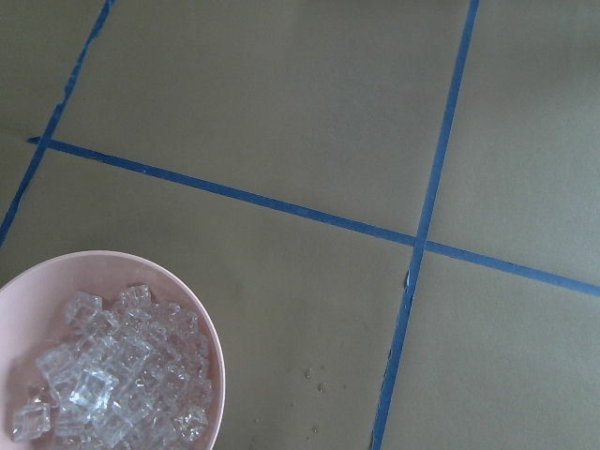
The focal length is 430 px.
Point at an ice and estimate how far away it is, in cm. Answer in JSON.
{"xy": [32, 419], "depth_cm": 35.2}
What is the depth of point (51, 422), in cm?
35.3
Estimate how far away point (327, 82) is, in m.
0.47
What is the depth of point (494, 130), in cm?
45.7
